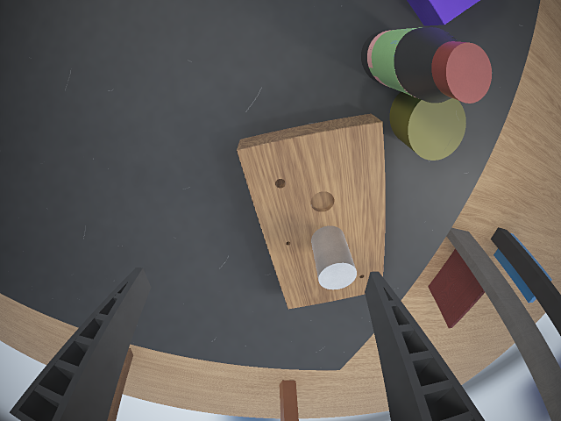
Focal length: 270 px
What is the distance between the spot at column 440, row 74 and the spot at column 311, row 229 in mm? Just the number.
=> 166
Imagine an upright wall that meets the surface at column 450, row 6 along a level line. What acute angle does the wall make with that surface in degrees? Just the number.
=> 90
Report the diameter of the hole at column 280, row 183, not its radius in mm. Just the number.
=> 8
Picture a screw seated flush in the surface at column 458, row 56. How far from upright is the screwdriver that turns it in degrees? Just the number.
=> 0
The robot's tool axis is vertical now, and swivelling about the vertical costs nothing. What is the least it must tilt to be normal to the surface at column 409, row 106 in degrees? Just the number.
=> 89
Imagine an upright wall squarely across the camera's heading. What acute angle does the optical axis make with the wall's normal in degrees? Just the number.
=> 57
